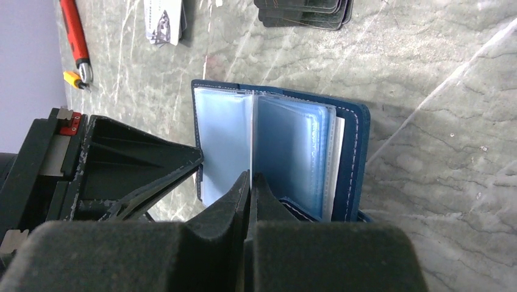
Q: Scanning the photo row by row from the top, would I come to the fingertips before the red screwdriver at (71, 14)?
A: No.
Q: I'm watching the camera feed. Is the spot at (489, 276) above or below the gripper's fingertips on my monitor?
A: In the picture, the spot at (489, 276) is below the gripper's fingertips.
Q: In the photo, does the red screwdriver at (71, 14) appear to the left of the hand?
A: yes
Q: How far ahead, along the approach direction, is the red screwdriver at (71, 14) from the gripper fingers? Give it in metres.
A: About 0.318 m, forward only.
